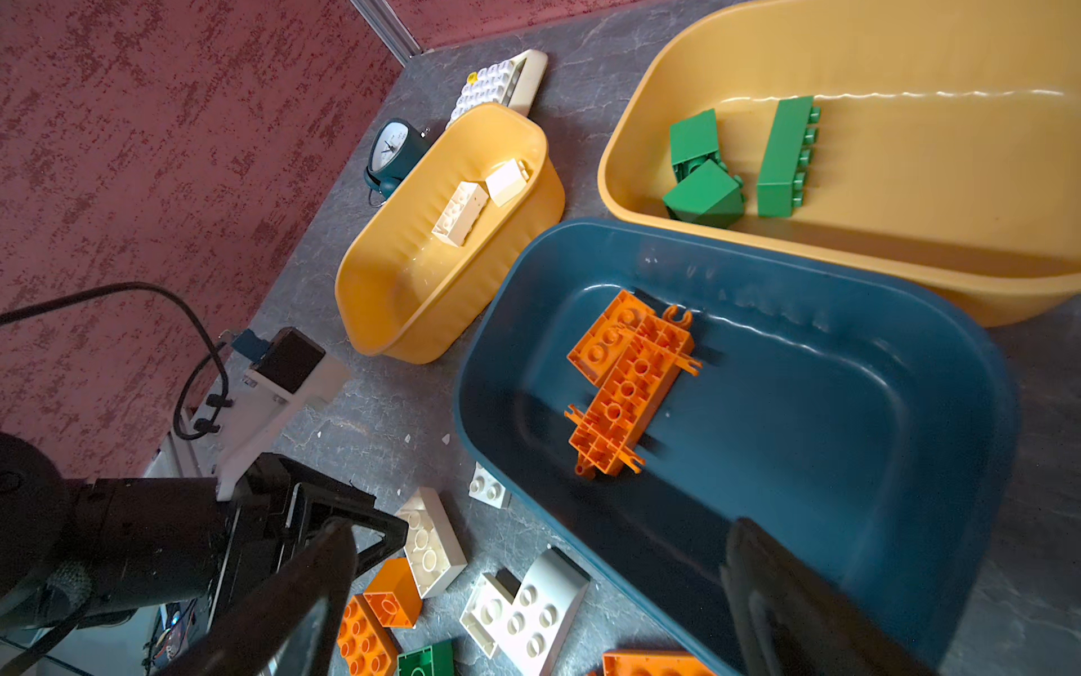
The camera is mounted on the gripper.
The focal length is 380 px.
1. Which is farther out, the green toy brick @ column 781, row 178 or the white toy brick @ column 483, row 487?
white toy brick
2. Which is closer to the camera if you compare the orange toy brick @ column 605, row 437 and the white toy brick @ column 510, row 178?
orange toy brick
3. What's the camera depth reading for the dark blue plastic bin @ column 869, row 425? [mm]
192
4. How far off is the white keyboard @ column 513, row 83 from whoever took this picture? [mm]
454
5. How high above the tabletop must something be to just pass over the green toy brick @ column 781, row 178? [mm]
37
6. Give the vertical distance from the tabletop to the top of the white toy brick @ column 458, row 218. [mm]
27
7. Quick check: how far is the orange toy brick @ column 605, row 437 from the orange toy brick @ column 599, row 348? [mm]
61
